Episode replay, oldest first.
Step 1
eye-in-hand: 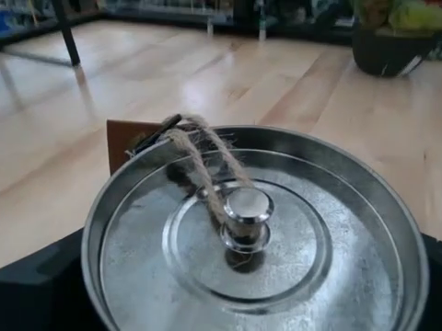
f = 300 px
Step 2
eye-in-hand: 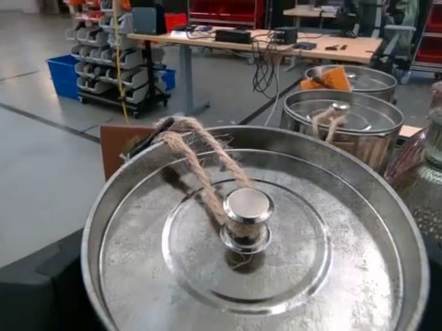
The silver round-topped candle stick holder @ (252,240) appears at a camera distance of 9 cm.
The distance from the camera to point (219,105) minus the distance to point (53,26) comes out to -233 cm.
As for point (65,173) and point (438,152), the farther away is point (65,173).
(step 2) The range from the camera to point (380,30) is 288 cm.
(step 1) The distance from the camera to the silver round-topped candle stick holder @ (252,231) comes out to 9 cm.
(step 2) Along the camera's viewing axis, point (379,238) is 8 cm out.
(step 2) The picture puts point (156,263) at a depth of 9 cm.
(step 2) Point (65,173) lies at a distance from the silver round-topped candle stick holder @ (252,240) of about 236 cm.
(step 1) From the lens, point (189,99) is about 34 cm away.
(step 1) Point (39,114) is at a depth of 31 cm.
